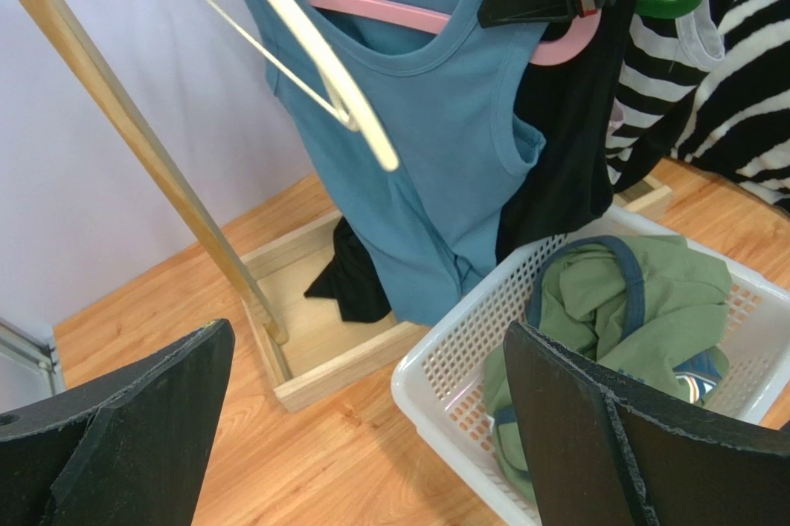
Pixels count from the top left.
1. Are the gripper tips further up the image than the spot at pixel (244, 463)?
Yes
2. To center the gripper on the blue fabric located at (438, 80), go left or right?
Right
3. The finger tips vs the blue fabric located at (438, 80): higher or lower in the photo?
Lower
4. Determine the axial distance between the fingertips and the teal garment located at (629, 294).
8.4 in
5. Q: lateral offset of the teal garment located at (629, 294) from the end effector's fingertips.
10.2 in right
